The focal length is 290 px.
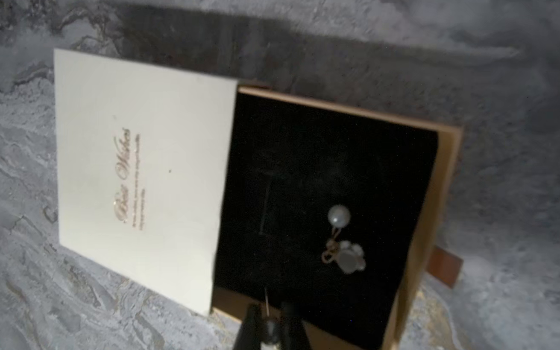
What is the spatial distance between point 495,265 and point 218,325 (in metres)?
0.14

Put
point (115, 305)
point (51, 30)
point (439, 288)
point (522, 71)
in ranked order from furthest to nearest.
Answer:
point (115, 305), point (51, 30), point (439, 288), point (522, 71)

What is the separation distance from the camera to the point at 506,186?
4.26 inches

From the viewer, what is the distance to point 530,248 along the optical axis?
110 millimetres

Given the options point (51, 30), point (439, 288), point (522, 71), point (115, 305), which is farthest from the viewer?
point (115, 305)

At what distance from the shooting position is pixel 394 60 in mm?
111

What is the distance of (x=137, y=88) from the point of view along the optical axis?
4.33 inches

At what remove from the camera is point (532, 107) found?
0.10 meters

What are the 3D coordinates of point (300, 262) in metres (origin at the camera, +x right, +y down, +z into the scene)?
(0.008, 0.033, 0.120)

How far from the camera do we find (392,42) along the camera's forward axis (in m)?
0.11

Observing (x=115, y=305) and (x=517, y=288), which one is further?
(x=115, y=305)

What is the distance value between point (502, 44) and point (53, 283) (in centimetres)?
29.9

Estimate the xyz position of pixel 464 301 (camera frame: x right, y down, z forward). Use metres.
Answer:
(0.076, 0.048, 0.122)

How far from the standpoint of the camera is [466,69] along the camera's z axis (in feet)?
0.34

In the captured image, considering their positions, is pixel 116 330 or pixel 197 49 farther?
pixel 116 330

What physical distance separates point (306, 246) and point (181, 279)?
54mm

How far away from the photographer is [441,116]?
0.11 m

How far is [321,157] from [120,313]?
17.9cm

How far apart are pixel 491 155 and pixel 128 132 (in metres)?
0.14

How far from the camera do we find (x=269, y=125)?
4.40 inches

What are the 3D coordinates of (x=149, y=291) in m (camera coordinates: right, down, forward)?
(-0.083, 0.068, 0.183)

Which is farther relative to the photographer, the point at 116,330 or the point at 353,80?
the point at 116,330

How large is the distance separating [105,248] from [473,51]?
0.564ft
